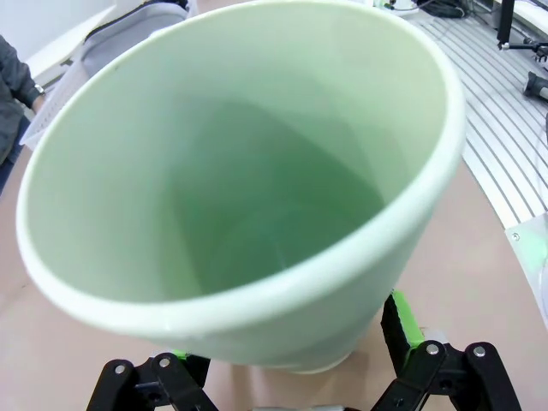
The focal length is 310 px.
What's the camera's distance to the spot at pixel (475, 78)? The depth is 47.9 centimeters.
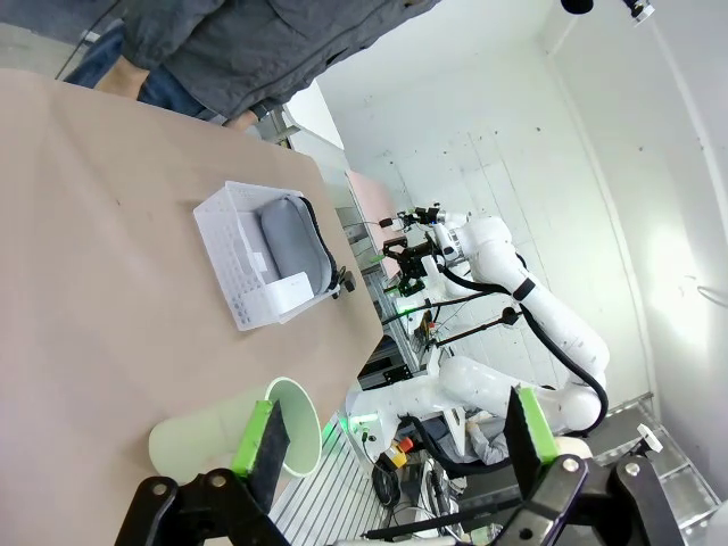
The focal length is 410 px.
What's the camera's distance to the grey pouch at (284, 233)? The depth is 73.5 centimeters.
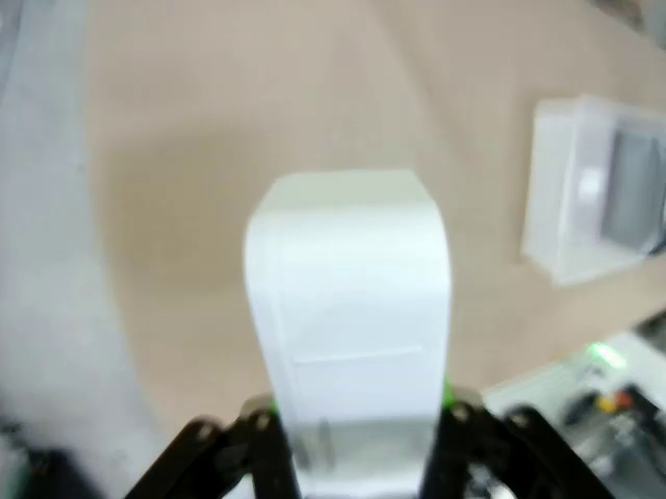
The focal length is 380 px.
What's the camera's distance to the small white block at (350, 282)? The depth is 9.0 centimeters.
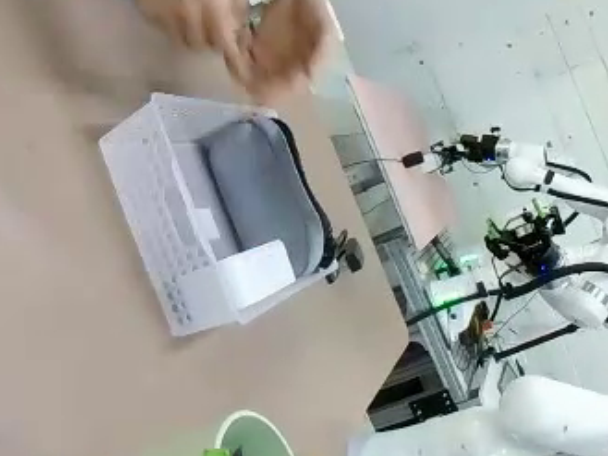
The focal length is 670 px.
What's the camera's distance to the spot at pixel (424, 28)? The depth is 327.0 centimeters.
